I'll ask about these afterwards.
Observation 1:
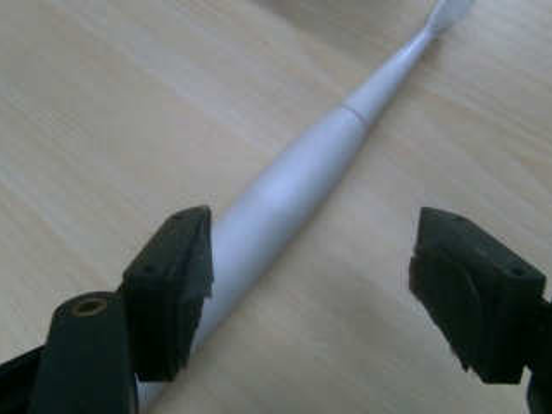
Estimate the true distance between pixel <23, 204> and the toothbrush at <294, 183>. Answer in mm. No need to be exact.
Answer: A string stretched from pixel <23, 204> to the toothbrush at <294, 183> would measure 121 millimeters.
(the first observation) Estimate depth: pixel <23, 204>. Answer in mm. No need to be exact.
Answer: The camera is separated from pixel <23, 204> by 166 millimeters.
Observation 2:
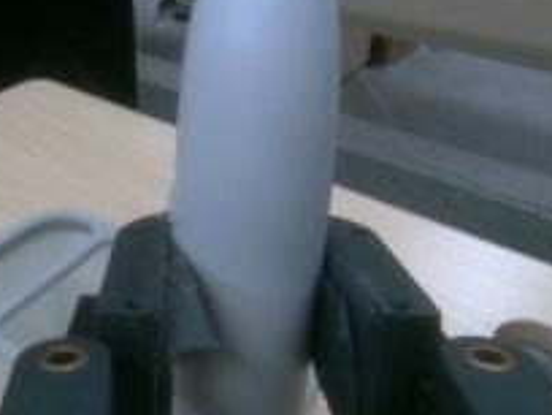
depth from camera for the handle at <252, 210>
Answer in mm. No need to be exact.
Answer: Measured from the camera, the handle at <252, 210> is 88 millimeters away.
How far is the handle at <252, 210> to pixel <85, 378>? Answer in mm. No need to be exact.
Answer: The vector from the handle at <252, 210> to pixel <85, 378> has a length of 36 millimeters.
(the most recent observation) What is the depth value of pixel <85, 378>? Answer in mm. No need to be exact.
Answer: Along the camera's viewing axis, pixel <85, 378> is 63 millimeters out.
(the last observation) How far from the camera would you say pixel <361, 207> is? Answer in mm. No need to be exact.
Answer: From where the picture was taken, pixel <361, 207> is about 464 millimeters away.
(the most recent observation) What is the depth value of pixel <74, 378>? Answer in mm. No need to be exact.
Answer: The camera sees pixel <74, 378> at a depth of 63 millimeters.
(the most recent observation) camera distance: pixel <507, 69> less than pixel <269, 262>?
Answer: No.
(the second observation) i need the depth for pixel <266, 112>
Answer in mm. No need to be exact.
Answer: Pixel <266, 112> appears at a camera distance of 86 millimeters.
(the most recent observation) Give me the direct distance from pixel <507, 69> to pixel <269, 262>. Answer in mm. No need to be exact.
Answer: Pixel <507, 69> and pixel <269, 262> sit about 2322 millimeters from each other.
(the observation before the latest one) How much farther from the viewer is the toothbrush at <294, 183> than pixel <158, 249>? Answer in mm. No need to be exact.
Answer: With pixel <158, 249> set to zero depth, the toothbrush at <294, 183> sits at 67 millimeters.
